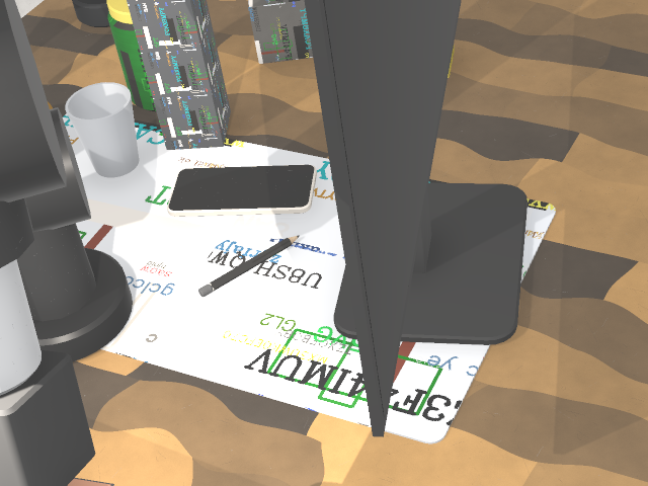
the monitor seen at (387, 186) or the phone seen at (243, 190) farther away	The phone
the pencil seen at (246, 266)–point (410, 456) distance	28.4 centimeters
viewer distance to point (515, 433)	100.7 centimeters
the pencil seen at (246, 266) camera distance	119.1 centimeters
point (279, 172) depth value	129.5 centimeters
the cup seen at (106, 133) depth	129.0 centimeters
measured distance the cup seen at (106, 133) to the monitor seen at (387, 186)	51.7 centimeters
